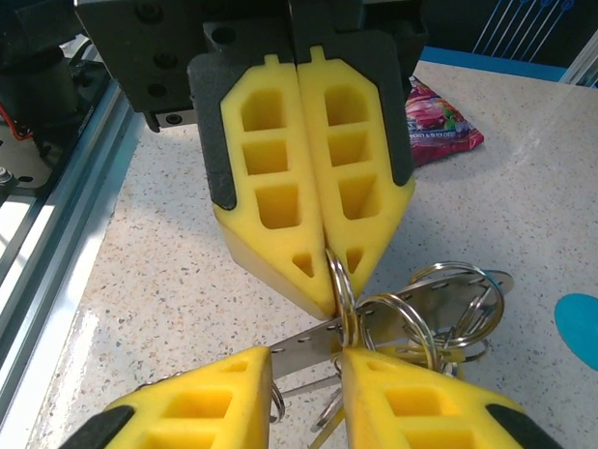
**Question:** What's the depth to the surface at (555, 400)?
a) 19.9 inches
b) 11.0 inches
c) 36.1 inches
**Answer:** b

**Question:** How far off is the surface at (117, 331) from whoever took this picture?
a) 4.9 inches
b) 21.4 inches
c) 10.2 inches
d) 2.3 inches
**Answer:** c

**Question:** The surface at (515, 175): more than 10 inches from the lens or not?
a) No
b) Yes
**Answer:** b

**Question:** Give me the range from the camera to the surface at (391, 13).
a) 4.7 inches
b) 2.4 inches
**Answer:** a

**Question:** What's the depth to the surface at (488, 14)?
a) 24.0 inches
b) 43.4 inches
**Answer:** a

